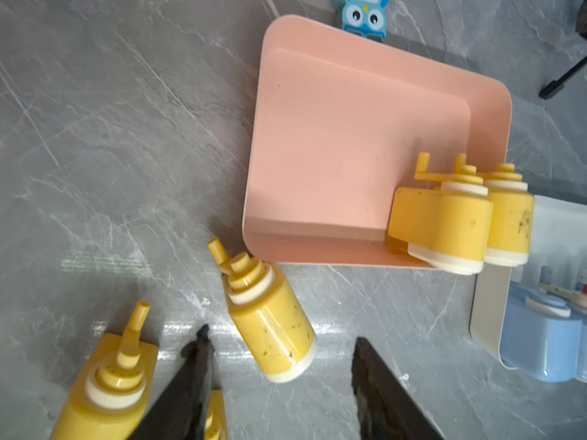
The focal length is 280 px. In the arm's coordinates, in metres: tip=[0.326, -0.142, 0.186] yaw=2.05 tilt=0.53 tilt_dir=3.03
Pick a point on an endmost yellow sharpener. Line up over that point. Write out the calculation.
Endmost yellow sharpener: pixel (265, 308)
Spot straight below the gripper: (238, 267)
Offset right in the picture ≈ 0.014 m
Offset up in the picture ≈ -0.023 m
Picture right, in the arm's axes = (cos(yaw), sin(yaw)) = (cos(2.05), sin(2.05)) = (-0.461, 0.887)
Picture up, in the arm's axes = (-sin(yaw), cos(yaw)) = (-0.887, -0.461)
Move = offset right × picture right + offset up × picture up = 0.014 × (-0.461, 0.887) + (-0.023) × (-0.887, -0.461) = (0.014, 0.023) m
New position = tip + move = (0.326, -0.142) + (0.014, 0.023) = (0.340, -0.119) m
Length of the move = √(0.014² + 0.023²) = 0.027 m
Already lined up (within 0.02 m)? 0.027 ≥ 0.02, so no
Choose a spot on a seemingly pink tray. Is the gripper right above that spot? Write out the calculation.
Seemingly pink tray: pixel (357, 104)
Spot straight below the gripper: (238, 267)
Offset right in the picture ≈ 0.130 m
Offset up in the picture ≈ 0.129 m
Picture right, in the arm's axes = (cos(yaw), sin(yaw)) = (cos(2.05), sin(2.05)) = (-0.461, 0.887)
Picture up, in the arm's axes = (-sin(yaw), cos(yaw)) = (-0.887, -0.461)
Move = offset right × picture right + offset up × picture up = 0.130 × (-0.461, 0.887) + 0.129 × (-0.887, -0.461) = (-0.174, 0.056) m
New position = tip + move = (0.326, -0.142) + (-0.174, 0.056) = (0.152, -0.086) m
Length of the move = √((-0.174)² + 0.056²) = 0.183 m
Lined up (within 0.02 m)? 0.183 ≥ 0.02, so no
